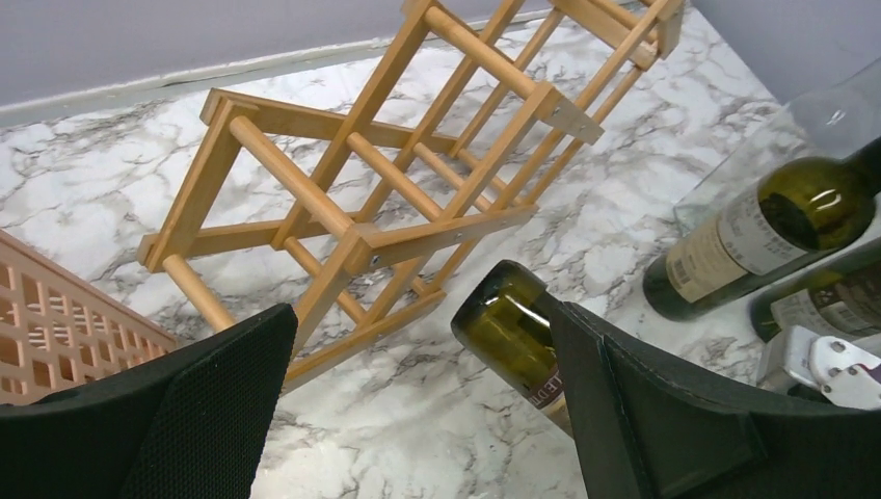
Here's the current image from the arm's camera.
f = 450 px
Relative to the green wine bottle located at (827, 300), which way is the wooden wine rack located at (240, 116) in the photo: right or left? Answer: left
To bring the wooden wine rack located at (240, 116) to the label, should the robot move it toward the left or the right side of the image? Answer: right
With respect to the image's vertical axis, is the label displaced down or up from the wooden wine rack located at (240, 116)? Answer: down
